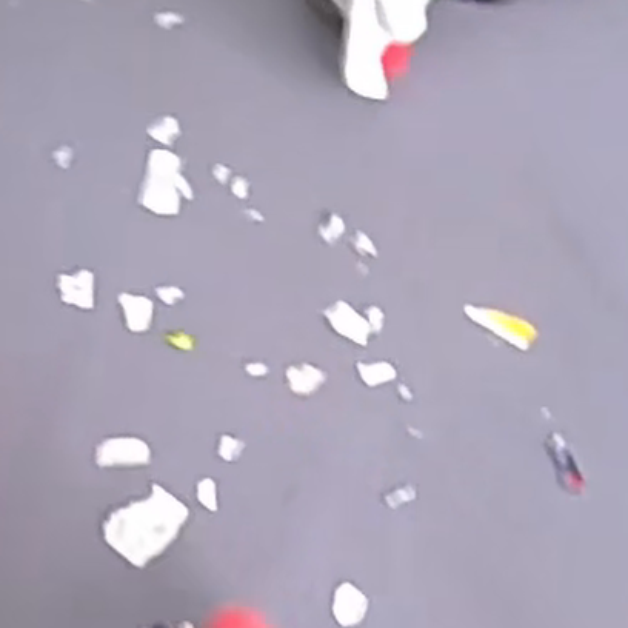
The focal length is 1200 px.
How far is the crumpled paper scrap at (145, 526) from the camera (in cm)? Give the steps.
Endpoints: (116, 552), (173, 495)
True span ≈ 11.0 cm
Apparent span = sqrt((173 - 116)^2 + (552 - 495)^2) = 81 px
Distance from the camera = focal length * true span / apparent span = 1200 * 11.0 / 81 = 163.0 cm
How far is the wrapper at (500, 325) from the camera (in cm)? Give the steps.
Endpoints: (464, 305), (534, 342)
True span ≈ 11.7 cm
Apparent span = sqrt((534 - 464)^2 + (342 - 305)^2) = 79 px
Distance from the camera = focal length * true span / apparent span = 1200 * 11.7 / 79 = 177.7 cm
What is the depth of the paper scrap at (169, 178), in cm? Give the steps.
Endpoints: (165, 149), (165, 215)
True span ≈ 10.8 cm
Apparent span = 215 - 149 = 66 px
Distance from the camera = focal length * true span / apparent span = 1200 * 10.8 / 66 = 196.4 cm
